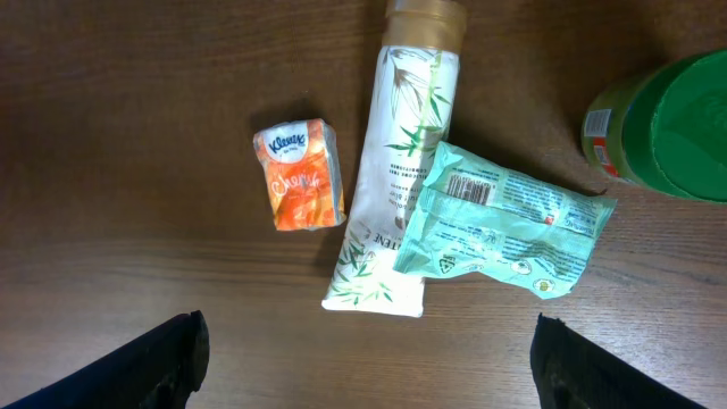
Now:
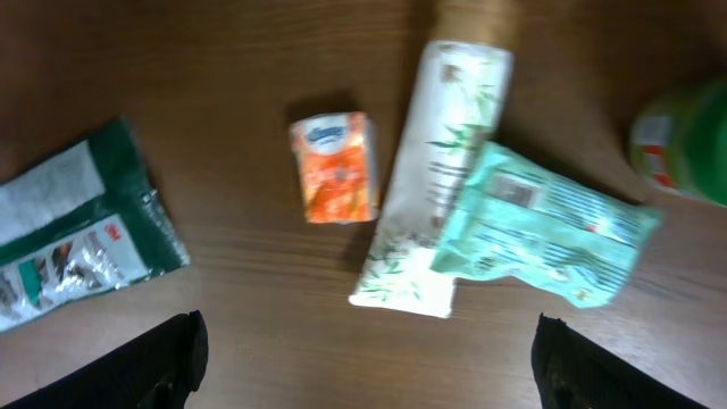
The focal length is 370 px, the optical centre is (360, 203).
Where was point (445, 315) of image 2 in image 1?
[418, 314]
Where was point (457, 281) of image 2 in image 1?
[424, 280]
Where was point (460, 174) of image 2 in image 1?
[418, 175]
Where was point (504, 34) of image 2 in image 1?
[450, 37]
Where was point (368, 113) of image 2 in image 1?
[327, 119]
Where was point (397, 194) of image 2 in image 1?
[362, 198]
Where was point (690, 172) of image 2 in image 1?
[630, 162]
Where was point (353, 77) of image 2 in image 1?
[313, 85]
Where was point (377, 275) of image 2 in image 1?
[347, 279]
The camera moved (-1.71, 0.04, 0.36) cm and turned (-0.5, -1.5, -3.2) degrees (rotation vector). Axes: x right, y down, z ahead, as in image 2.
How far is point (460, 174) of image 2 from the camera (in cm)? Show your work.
Match in image 1: (418, 175)
Lens distortion: small
With the camera's turn undone = (418, 175) rotated by (0.5, 1.5, 3.2) degrees = (430, 175)
Shift in x = 430 - 460 = -30 px
Pixels from centre = 430 - 360 = 70 px
Depth = (focal length · move right - pixels from centre · move ahead) / shift = (370 · (-1.71) - 70 · 0.36) / (-30) = (-632.7 - 25.2) / (-30) = -657.9 / (-30) = 21.9 cm
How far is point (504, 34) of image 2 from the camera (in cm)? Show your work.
Match in image 1: (450, 37)
Lens distortion: small
With the camera's turn undone = (450, 37) rotated by (0.5, 1.5, 3.2) degrees = (470, 38)
Shift in x = 470 - 504 = -34 px
Pixels from centre = 470 - 360 = 110 px
Depth = (focal length · move right - pixels from centre · move ahead) / shift = (370 · (-1.71) - 110 · 0.36) / (-34) = (-632.7 - 39.6) / (-34) = -672.3 / (-34) = 19.8 cm
